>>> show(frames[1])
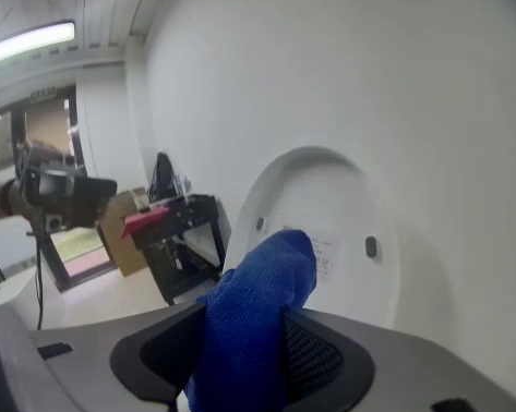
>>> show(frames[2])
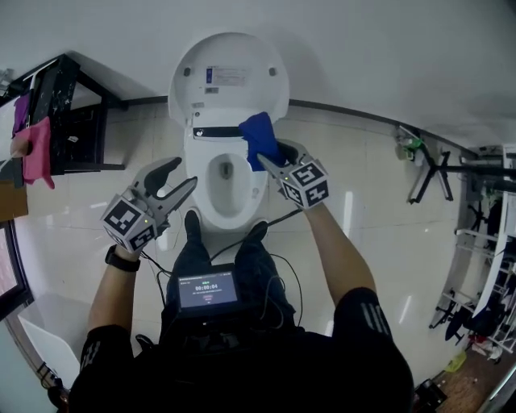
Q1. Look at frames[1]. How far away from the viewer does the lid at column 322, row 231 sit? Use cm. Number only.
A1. 33.1

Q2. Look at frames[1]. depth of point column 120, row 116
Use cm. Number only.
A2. 127.4

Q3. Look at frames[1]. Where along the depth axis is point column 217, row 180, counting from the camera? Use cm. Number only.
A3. 85.1

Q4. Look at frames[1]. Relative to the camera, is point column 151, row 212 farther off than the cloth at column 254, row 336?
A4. yep

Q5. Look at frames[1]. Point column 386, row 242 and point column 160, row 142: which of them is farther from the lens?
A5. point column 160, row 142

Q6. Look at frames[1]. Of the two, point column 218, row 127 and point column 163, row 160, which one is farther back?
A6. point column 163, row 160

